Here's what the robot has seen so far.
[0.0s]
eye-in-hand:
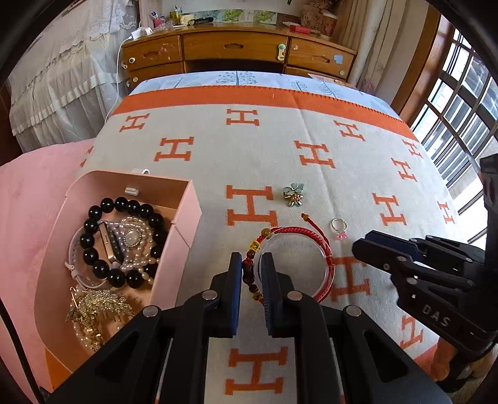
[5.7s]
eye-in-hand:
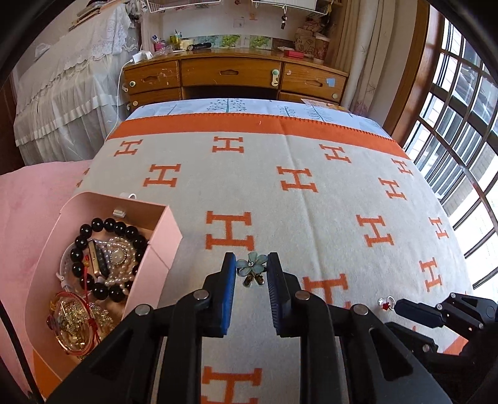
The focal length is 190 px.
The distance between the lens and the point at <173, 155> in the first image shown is 8.2 inches.
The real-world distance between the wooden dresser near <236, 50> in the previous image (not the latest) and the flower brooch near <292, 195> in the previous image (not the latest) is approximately 34.6 inches.
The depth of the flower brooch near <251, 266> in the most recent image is 4.7 inches.
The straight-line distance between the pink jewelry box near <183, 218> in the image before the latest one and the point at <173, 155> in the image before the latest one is 4.5 inches.
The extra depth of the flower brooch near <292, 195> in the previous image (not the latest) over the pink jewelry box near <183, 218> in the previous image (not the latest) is 1.9 inches.
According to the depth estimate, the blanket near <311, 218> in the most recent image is 7.9 inches from the camera.
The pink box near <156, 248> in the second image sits 5.0 inches from the camera.
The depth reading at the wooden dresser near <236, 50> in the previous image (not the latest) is 25.7 inches.
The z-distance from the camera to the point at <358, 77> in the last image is 26.1 inches.
